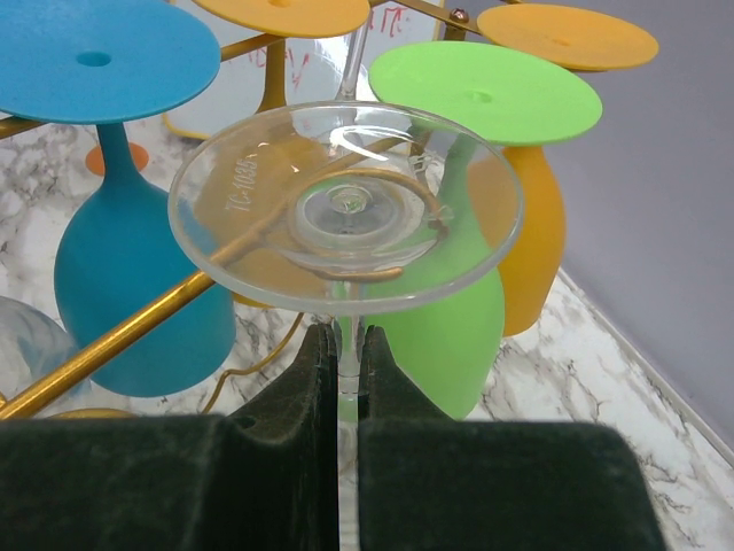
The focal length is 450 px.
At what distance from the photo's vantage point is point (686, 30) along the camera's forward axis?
1.337 feet

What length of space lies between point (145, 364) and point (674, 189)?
50.6cm

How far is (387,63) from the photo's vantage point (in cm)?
15.1

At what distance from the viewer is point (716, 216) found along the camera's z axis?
433 mm

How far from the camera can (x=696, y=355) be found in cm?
49.0

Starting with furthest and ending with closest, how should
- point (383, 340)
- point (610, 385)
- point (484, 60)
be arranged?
1. point (610, 385)
2. point (484, 60)
3. point (383, 340)

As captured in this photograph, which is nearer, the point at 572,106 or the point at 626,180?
the point at 572,106

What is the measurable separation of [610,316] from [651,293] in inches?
2.51

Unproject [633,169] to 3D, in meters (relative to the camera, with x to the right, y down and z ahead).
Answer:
(0.290, -0.121, 0.490)

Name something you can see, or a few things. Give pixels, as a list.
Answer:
- gold wine glass rack (115,335)
- inverted glass (345,207)

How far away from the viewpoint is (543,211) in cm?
23.9

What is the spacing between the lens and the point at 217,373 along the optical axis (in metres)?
0.428

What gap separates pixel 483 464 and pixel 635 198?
0.560 metres

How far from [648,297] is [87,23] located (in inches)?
22.47

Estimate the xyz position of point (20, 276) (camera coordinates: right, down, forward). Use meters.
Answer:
(-0.358, -0.003, 0.454)

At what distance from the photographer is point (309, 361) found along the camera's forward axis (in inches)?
4.25

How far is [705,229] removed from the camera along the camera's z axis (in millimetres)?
444

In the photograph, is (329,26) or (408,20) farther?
(408,20)
